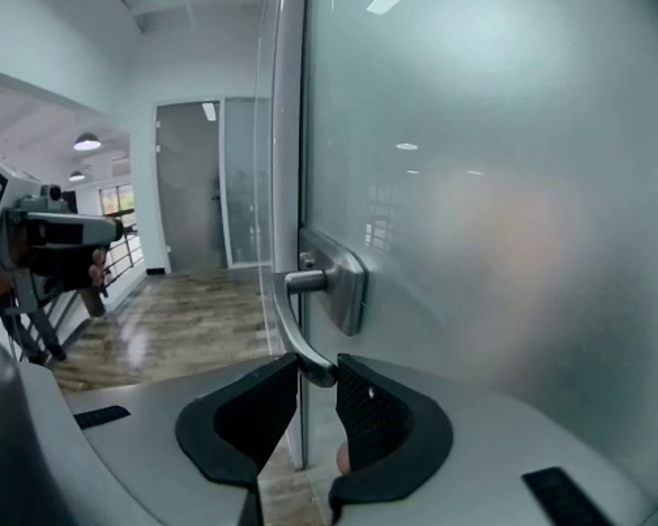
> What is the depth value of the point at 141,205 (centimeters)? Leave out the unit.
178.7
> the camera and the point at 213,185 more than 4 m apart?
no
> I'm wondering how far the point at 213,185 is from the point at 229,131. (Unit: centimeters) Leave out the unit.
66.6
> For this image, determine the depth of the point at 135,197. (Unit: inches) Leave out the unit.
67.9
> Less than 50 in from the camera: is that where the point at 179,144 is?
no
